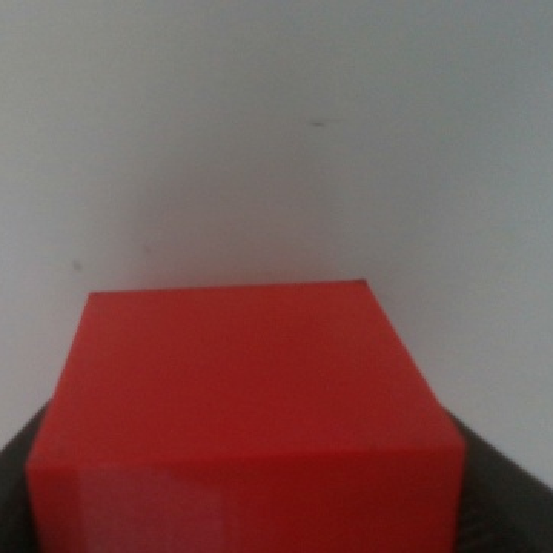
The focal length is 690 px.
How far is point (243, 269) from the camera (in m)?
0.140
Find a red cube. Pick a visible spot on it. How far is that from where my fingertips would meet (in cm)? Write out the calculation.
Where the fingertips would meet: pixel (249, 447), depth ~ 11.9 cm
Red cube: pixel (248, 432), depth ~ 8.6 cm
Forward = object depth - fingertip depth = 8.6 - 11.9 = -3.3 cm
Right of the fingertips ~ -0.1 cm
Down from the fingertips ~ -1.0 cm
Distance = sqrt(forward**2 + right**2 + down**2) = sqrt((-3.3)**2 + (-0.1)**2 + (-1.0)**2) = 3.4 cm
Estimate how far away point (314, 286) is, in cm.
12.8
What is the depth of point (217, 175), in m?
0.134
